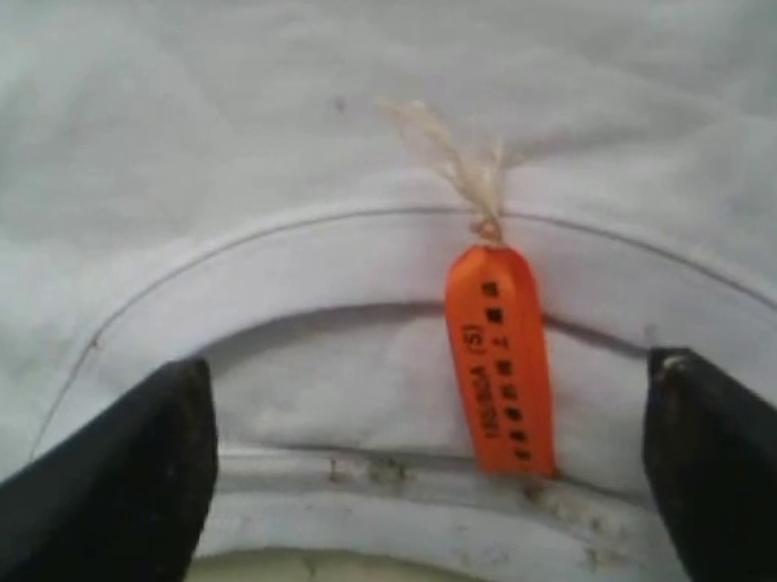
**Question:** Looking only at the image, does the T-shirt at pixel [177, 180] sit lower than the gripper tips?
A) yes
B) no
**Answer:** B

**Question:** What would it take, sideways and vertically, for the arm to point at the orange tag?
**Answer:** right: 1.2 cm and up: 0.5 cm

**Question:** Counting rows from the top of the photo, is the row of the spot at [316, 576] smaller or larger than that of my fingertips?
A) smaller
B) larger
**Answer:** B

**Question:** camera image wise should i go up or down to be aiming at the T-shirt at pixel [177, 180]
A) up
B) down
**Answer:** A

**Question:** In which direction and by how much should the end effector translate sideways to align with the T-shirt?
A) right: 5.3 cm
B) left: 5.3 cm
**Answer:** B

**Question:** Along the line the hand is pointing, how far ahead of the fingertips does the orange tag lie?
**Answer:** 1.5 cm

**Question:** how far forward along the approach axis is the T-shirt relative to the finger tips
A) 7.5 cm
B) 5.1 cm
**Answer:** B

